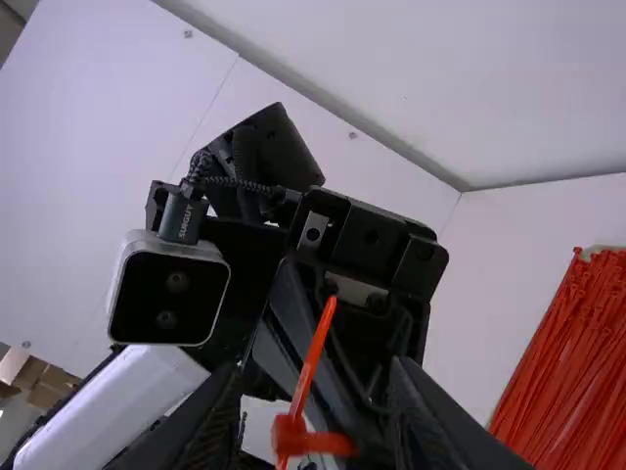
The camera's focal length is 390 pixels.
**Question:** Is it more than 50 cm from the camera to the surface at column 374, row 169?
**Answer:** yes

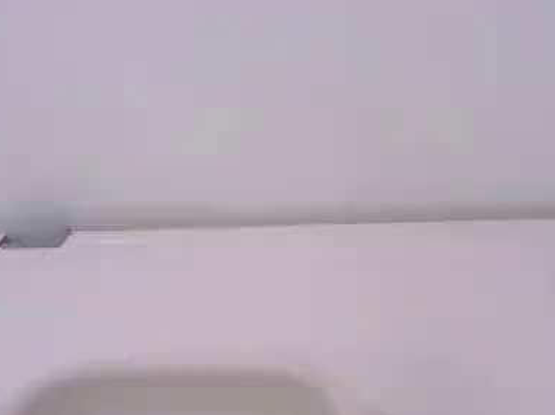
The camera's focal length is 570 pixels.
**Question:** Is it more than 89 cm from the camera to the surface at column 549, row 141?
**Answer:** no

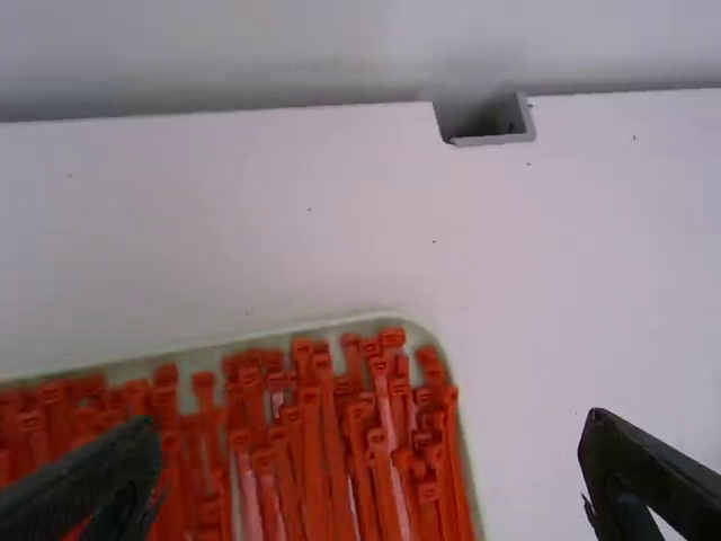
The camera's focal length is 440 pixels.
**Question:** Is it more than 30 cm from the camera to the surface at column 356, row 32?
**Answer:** no

